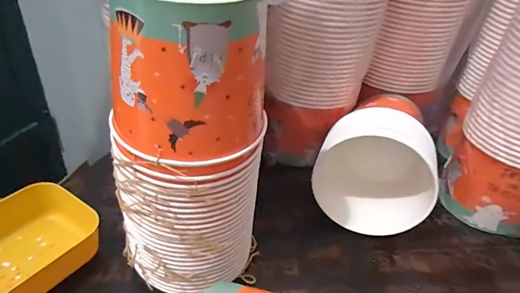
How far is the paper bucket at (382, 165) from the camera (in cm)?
57.9
